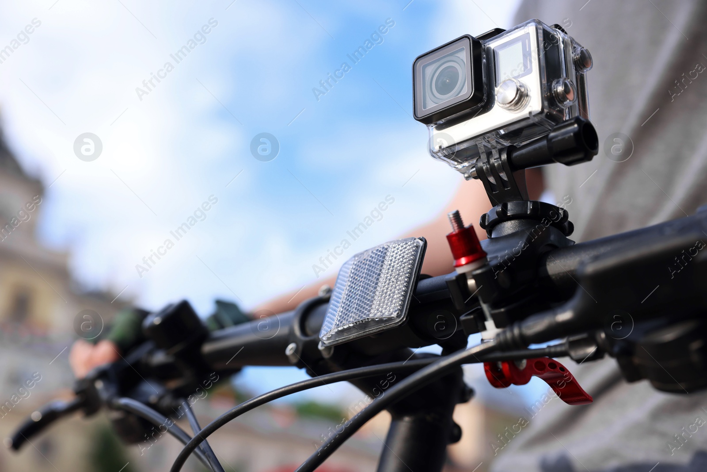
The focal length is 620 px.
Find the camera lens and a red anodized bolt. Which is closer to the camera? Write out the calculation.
Camera lens: at (446, 78), depth ~ 27.0 cm
Red anodized bolt: at (463, 241), depth ~ 22.6 cm
Depths: 22.6 < 27.0
Answer: red anodized bolt
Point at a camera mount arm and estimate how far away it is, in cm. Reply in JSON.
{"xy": [532, 155], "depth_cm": 25.1}
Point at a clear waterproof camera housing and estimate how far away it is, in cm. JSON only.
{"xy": [499, 90], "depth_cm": 25.5}
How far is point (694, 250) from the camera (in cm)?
18.0
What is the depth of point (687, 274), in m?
0.183
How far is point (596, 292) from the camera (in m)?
0.189
